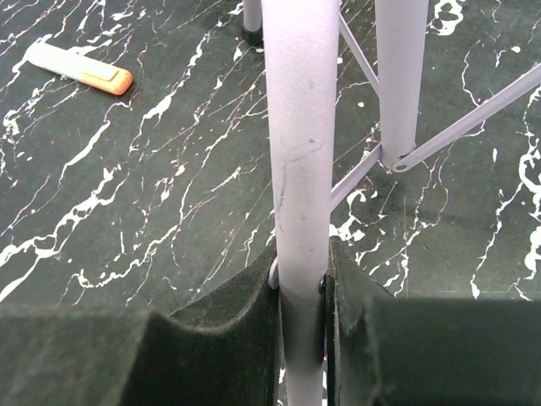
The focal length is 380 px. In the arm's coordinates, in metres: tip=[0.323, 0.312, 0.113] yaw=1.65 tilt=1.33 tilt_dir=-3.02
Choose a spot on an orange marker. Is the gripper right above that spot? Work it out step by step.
Orange marker: pixel (106, 76)
Where the gripper would land: (340, 295)
Error right in the picture ≈ -0.192 m
Error up in the picture ≈ 0.188 m
Picture right, in the arm's axes = (cos(yaw), sin(yaw)) = (cos(1.65), sin(1.65)) = (-0.079, 0.997)
Picture up, in the arm's axes = (-sin(yaw), cos(yaw)) = (-0.997, -0.079)
Move = error right * picture right + error up * picture up = -0.192 * (-0.079, 0.997) + 0.188 * (-0.997, -0.079) = (-0.172, -0.206) m
Target = tip + move = (0.323, 0.312) + (-0.172, -0.206) = (0.151, 0.106) m
Distance to move = sqrt((-0.172)^2 + (-0.206)^2) = 0.268 m
Lined up (within 0.02 m)? 0.268 >= 0.02, so no
